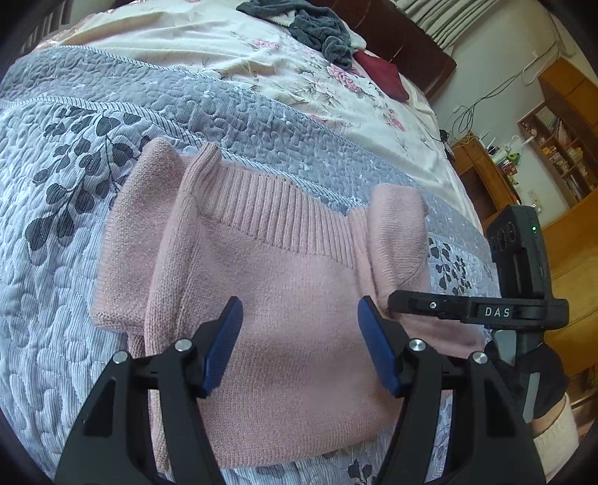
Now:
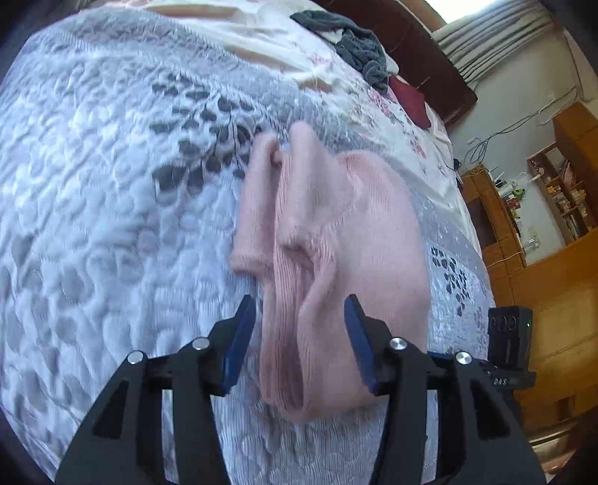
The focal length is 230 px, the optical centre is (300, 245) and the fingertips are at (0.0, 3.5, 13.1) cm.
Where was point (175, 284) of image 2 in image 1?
[50, 346]
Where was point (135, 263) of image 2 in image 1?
[22, 327]
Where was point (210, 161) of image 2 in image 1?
[79, 200]
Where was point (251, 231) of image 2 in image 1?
[103, 280]
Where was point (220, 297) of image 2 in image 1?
[88, 357]
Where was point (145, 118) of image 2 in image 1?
[32, 169]
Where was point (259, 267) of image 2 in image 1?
[113, 324]
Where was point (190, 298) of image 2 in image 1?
[62, 359]
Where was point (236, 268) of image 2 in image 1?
[97, 325]
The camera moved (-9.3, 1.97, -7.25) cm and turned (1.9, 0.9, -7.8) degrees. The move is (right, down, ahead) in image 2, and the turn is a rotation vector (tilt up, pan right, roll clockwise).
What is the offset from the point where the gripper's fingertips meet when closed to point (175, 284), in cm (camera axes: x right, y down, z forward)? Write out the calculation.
Match in image 1: (50, 346)
Lens distortion: too large to triangulate
Estimated depth ≈ 13.6 cm
Right of the camera ≈ -8.4 cm
Down from the camera ≈ 2.6 cm
Offset = (right, down, depth) - fingertips = (-8.4, 2.6, 13.6) - (0.0, 3.5, 13.1) = (-8.4, -0.9, 0.5) cm
Between the fingers? no
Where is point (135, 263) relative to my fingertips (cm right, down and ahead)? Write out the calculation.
Match in image 1: (22, 327)
Lens distortion: too large to triangulate
Estimated depth ≈ 12.0 cm
Right of the camera ≈ -10.6 cm
Down from the camera ≈ 1.2 cm
Offset = (right, down, depth) - fingertips = (-10.6, 1.2, 12.0) - (0.0, 3.5, 13.1) = (-10.6, -2.3, -1.1) cm
Between the fingers? no
